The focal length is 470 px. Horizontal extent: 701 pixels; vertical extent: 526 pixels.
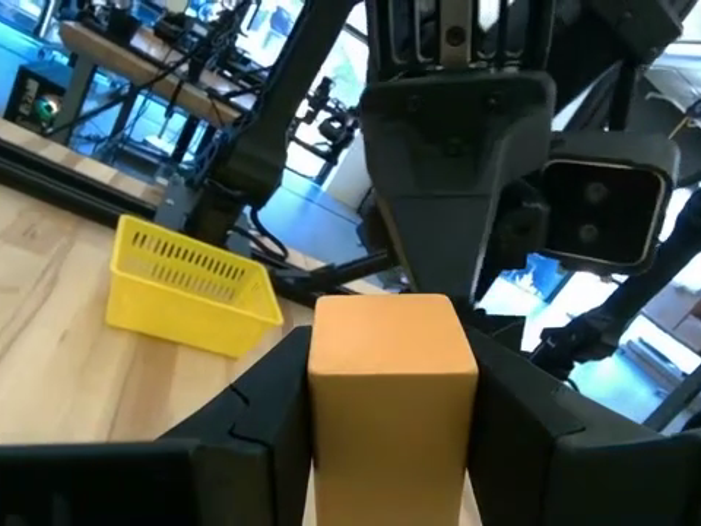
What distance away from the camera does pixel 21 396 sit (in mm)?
284

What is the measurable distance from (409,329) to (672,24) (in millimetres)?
193

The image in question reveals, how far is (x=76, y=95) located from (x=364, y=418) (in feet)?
6.332

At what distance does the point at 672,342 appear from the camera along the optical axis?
368.1 centimetres

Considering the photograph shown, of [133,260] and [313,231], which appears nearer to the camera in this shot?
[133,260]

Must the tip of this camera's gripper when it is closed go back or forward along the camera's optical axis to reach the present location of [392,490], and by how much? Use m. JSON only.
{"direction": "back", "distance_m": 0.017}

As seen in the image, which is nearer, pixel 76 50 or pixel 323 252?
pixel 76 50

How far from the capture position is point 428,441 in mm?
88

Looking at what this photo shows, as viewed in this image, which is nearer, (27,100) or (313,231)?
(27,100)

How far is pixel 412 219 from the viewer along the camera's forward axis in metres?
0.137

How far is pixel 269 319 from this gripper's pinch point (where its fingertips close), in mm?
331

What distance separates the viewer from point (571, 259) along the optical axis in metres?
0.201

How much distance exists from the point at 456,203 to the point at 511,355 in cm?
6.0

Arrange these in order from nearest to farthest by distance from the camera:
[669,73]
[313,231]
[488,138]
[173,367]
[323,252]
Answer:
[488,138] → [173,367] → [323,252] → [313,231] → [669,73]

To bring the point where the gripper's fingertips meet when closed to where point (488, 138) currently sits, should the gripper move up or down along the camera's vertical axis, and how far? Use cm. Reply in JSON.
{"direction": "up", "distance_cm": 5.8}

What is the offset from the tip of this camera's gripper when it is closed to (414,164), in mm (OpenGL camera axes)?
(13, 51, -38)

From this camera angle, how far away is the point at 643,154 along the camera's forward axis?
0.587 ft

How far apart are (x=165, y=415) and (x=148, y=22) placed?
72.43 inches

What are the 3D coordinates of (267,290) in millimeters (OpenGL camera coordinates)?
(-84, -28, -477)

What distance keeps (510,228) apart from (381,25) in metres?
0.091

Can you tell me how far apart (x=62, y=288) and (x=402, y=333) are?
1.287 feet

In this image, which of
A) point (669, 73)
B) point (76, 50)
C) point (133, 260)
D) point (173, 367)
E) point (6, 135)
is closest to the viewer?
point (173, 367)

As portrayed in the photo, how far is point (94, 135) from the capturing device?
2409mm

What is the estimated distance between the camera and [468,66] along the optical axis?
0.497ft

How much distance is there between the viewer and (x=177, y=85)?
1.659 metres

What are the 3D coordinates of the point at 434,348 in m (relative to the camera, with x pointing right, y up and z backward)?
(0.015, -0.016, -0.088)

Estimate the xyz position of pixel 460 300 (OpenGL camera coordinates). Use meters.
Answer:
(0.028, -0.010, -0.121)
